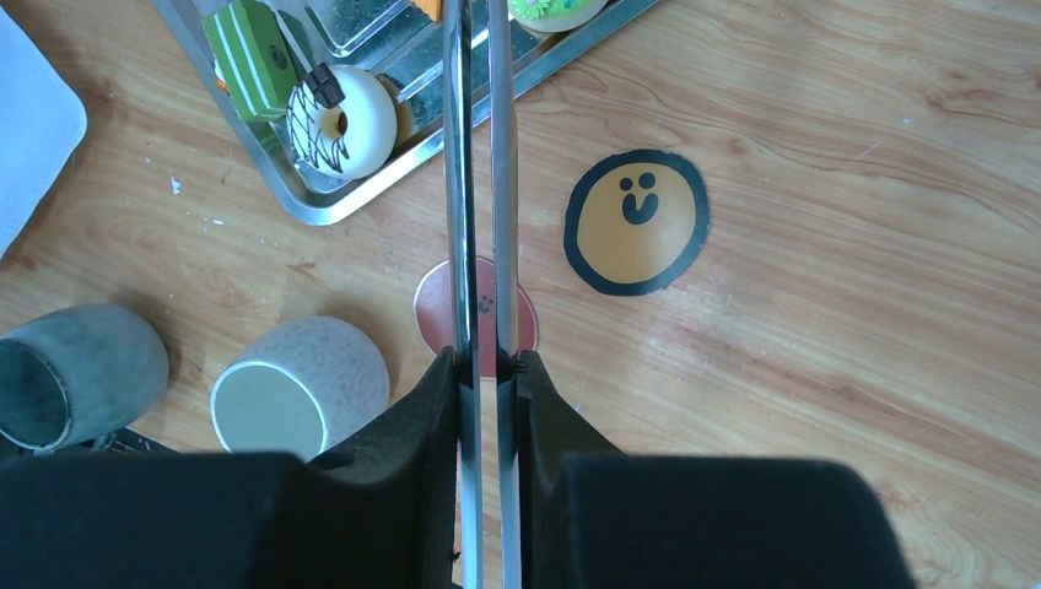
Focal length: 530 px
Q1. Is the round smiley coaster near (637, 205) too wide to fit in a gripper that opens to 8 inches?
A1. No.

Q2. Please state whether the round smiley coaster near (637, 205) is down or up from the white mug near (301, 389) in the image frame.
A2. up

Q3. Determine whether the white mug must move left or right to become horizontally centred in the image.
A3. right

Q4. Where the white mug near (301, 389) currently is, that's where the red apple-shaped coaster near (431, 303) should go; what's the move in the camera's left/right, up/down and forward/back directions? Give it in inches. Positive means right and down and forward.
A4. -2.5, 1.9, -2.5

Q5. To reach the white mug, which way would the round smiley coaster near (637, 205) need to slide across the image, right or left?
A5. left

